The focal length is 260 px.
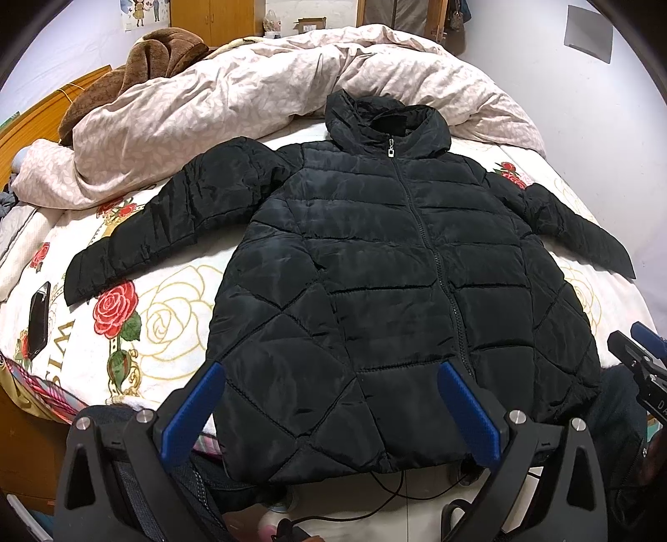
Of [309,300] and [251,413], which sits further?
[309,300]

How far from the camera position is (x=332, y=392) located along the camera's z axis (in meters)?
0.212

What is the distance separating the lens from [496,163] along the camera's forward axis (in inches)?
21.01

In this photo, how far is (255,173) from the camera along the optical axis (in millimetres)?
337

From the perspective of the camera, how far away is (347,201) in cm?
34.7

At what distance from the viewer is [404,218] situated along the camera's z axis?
341 mm

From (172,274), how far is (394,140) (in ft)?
1.525

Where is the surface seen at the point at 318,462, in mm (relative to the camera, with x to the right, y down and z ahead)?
(-9, 139, 167)

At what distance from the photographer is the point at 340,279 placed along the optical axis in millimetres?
275

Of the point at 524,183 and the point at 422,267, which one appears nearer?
the point at 422,267

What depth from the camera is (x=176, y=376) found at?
0.742ft

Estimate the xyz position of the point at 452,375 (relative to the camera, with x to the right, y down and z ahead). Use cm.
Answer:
(5.2, 3.8, 9.5)

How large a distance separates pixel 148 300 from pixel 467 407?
0.353m

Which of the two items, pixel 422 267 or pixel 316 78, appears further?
pixel 316 78

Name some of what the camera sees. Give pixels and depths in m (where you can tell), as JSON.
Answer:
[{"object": "rumpled pink duvet", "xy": [259, 92], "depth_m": 0.433}, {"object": "brown plush blanket", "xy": [138, 71]}, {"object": "black phone", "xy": [38, 317]}, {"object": "black quilted hooded jacket", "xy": [388, 284], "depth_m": 0.272}]

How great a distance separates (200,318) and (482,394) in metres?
0.282

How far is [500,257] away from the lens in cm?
29.8

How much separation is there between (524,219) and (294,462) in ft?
1.677
